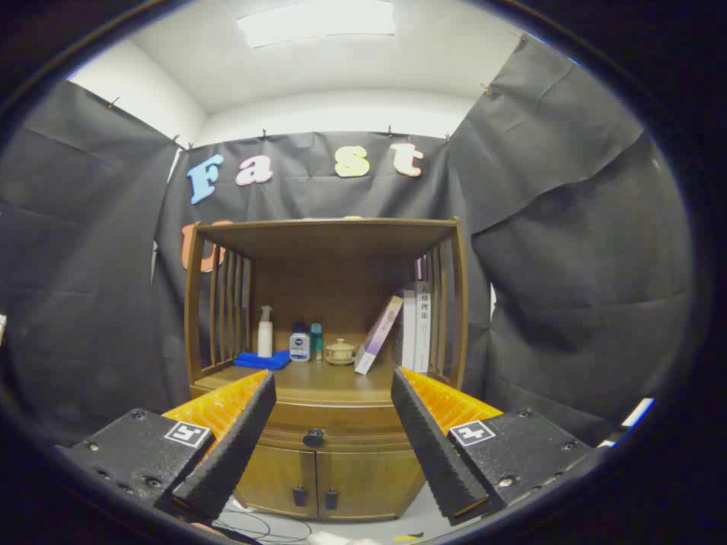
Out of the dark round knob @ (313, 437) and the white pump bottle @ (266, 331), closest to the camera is the dark round knob.
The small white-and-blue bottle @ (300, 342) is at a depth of sixty-eight centimetres.
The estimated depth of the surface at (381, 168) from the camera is one hundred sixteen centimetres.
